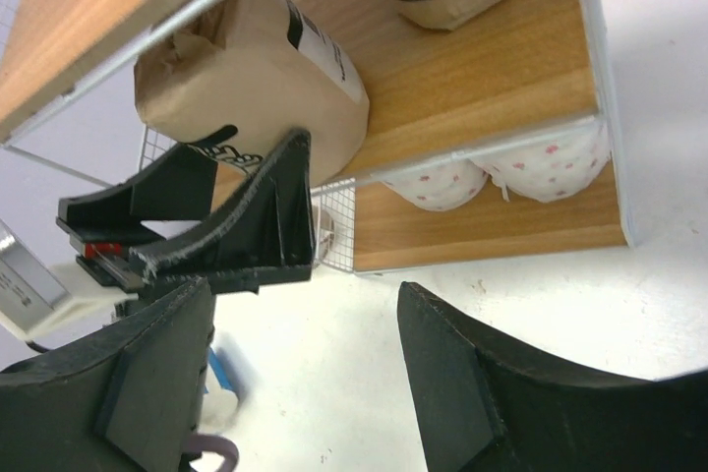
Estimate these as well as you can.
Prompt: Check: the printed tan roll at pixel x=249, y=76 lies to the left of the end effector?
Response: yes

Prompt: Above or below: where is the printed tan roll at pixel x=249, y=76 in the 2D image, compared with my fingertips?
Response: The printed tan roll at pixel x=249, y=76 appears above the fingertips in the 2D image.

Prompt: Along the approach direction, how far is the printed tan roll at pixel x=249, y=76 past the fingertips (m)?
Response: Estimated 0.114 metres.

